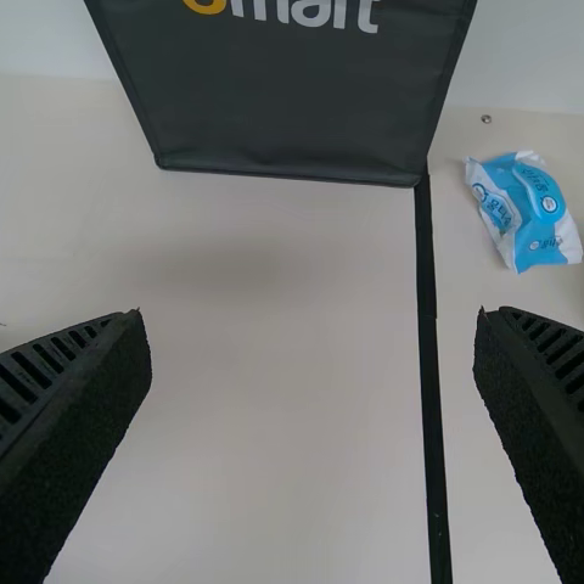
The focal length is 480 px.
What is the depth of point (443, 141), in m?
0.571
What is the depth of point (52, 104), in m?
0.552
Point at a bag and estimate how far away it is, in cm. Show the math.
Pixel: (325, 90)
Edges: (127, 93), (445, 93)
Size in pixels = 445 − 127 = 318 px
Real size ≈ 29.3 cm
Distance from the camera = focal length × real size ÷ size in pixels = 480 × 29.3 ÷ 318 = 44.2 cm
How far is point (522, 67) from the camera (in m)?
0.550
